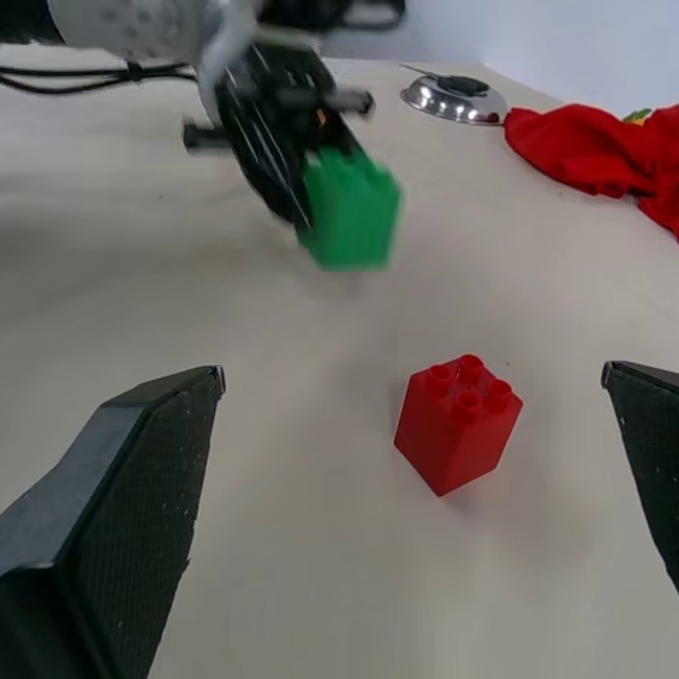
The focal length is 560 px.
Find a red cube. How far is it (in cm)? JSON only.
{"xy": [456, 419], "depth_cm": 19.5}
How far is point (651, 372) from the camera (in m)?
0.092
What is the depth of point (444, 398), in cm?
20.4
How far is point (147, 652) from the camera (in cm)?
6.9
